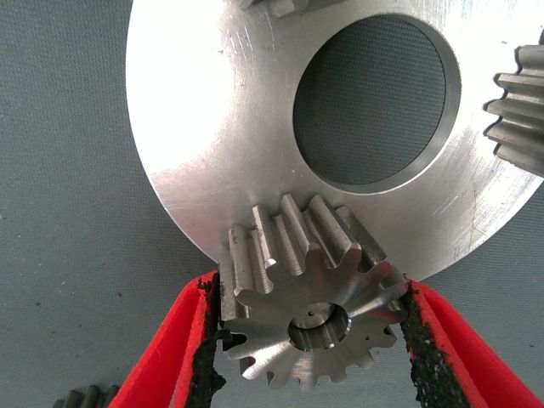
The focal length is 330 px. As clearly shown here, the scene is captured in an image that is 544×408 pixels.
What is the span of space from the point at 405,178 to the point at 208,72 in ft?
0.222

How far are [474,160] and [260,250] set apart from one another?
2.88 inches

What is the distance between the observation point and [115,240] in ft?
0.345

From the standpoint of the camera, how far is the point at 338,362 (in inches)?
3.57

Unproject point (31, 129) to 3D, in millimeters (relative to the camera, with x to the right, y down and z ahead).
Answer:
(-65, -21, 87)

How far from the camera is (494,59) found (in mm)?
91

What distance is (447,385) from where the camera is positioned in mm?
65

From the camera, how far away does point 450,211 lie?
0.108 meters

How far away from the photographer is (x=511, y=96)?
0.308ft

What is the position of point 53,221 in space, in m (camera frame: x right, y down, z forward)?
(-0.067, 0.004, 0.099)

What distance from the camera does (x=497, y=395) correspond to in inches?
2.44

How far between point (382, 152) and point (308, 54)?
0.041 metres

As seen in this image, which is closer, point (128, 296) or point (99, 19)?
point (99, 19)

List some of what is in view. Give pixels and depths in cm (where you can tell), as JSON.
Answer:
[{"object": "larger gear", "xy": [311, 306]}, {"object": "plate", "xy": [213, 127], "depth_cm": 8.6}]

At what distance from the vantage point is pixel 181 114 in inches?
3.26

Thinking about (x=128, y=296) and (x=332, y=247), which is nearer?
(x=332, y=247)

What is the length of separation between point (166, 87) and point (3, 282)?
85 millimetres

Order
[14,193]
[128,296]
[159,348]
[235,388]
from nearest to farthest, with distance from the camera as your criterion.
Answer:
[159,348] → [14,193] → [128,296] → [235,388]
